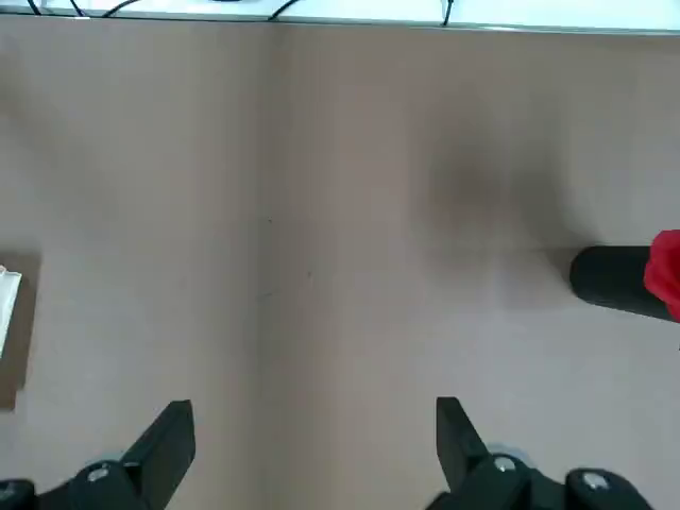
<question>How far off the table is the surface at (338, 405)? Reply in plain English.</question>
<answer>It's 0.0 inches up.</answer>
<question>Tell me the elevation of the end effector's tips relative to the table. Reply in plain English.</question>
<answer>The drop is 18.9 inches.</answer>
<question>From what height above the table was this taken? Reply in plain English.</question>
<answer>It's 25.0 inches up.</answer>
